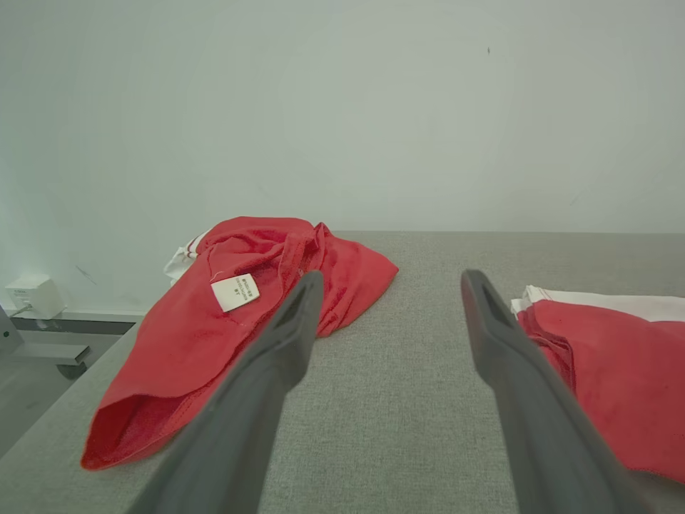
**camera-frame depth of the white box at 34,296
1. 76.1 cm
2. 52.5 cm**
1. 76.1 cm

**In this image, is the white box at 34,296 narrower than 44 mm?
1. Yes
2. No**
2. No

